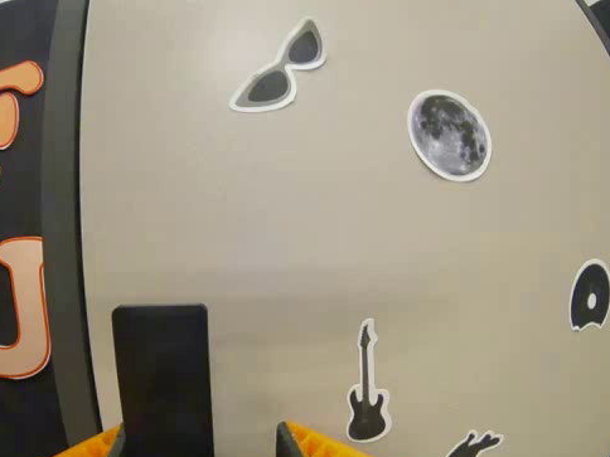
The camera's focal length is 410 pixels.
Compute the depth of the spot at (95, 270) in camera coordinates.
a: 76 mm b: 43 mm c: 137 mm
c
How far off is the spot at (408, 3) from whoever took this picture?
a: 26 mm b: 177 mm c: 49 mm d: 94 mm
b
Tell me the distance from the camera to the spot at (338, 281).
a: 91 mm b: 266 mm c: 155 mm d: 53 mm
c
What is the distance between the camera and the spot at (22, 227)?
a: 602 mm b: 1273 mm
a
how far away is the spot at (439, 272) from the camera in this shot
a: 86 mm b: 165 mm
b
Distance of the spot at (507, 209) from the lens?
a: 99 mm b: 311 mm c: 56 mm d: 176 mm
d
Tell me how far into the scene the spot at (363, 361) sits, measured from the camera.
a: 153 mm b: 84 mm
a
